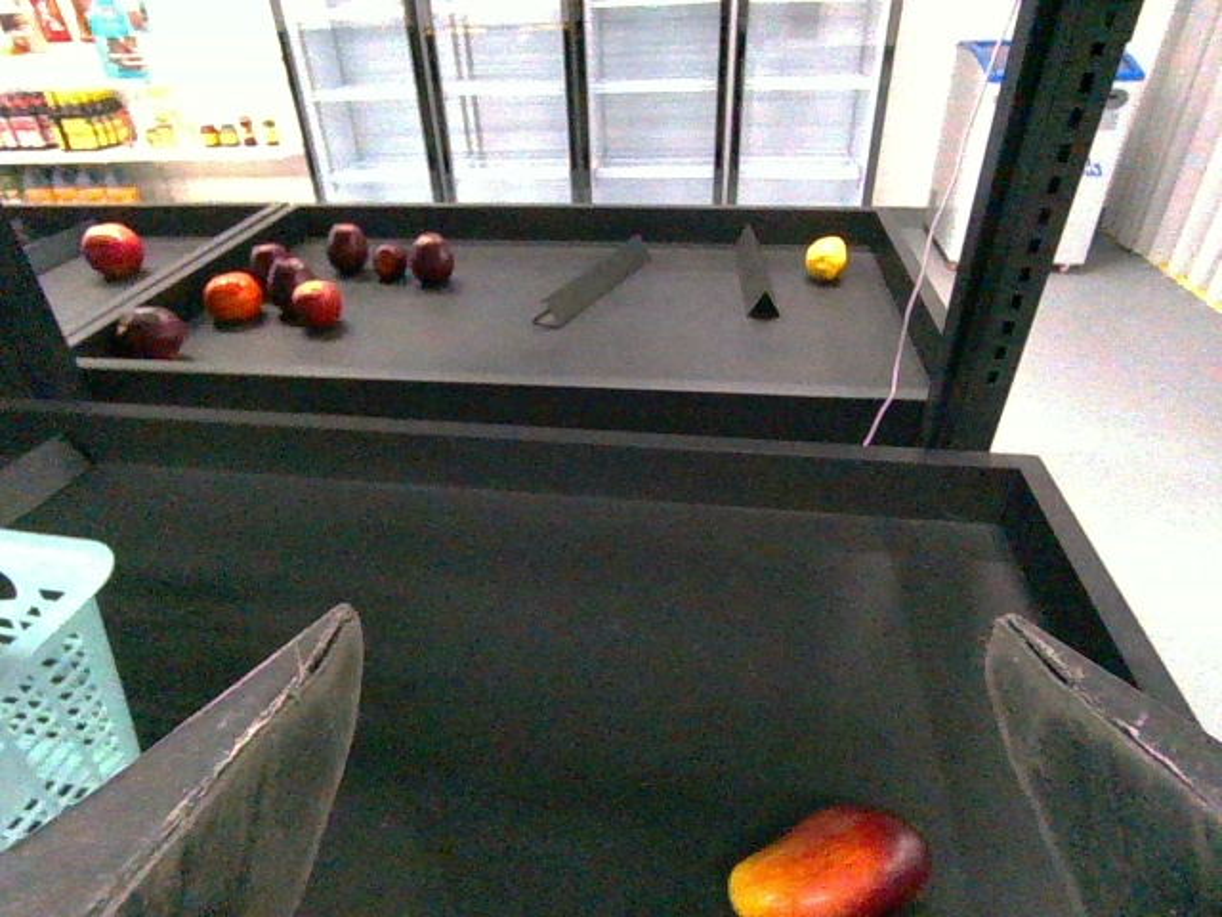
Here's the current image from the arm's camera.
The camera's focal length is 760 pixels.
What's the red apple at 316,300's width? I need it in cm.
about 7.4 cm
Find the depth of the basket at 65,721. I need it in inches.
about 17.7 in
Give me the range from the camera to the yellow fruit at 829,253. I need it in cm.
about 130.8 cm
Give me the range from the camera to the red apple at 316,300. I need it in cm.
about 119.6 cm
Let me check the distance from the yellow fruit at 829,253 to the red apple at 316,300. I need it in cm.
about 85.7 cm
